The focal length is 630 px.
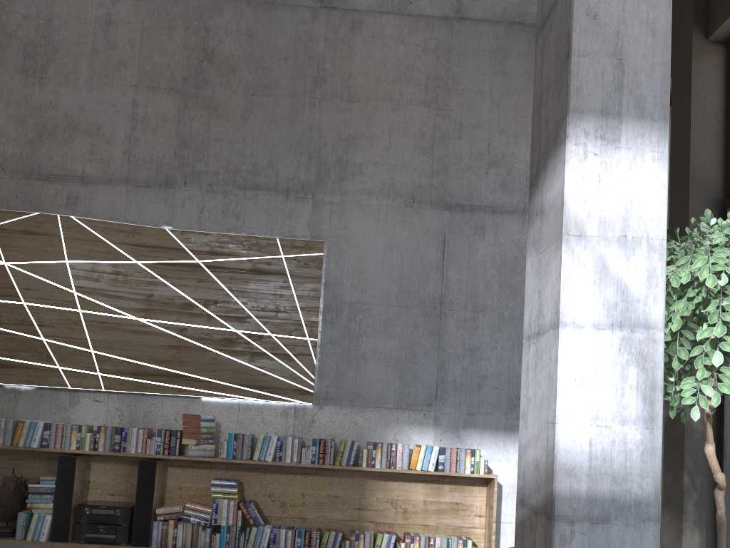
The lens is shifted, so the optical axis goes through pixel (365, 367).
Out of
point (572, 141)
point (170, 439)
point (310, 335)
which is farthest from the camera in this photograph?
point (310, 335)

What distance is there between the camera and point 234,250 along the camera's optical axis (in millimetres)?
5765

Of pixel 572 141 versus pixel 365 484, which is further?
pixel 365 484

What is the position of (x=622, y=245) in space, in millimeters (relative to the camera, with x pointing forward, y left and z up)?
(2409, -993, 474)

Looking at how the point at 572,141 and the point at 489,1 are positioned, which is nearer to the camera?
the point at 572,141

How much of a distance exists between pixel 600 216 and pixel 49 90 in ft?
18.2

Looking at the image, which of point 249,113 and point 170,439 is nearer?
point 170,439

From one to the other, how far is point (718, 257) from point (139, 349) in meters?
4.66

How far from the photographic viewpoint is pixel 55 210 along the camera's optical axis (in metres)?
5.77

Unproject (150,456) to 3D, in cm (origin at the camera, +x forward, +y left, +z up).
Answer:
(532, 182, -75)

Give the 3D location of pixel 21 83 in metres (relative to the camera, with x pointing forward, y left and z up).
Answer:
(5.85, 3.21, 2.66)

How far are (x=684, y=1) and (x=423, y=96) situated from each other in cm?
225

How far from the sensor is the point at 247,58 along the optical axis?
5.95 meters

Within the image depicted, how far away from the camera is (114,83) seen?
5.88 meters

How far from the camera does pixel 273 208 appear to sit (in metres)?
5.84

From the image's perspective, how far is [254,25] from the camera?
5978 millimetres

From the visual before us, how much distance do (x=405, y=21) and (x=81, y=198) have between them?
351 cm

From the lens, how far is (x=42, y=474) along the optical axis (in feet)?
18.2

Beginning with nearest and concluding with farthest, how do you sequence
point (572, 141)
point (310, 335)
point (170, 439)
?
point (572, 141)
point (170, 439)
point (310, 335)

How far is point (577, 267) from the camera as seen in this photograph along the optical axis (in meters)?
2.40

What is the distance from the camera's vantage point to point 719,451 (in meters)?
4.54

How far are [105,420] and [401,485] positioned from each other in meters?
2.73

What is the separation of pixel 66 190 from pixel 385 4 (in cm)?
346
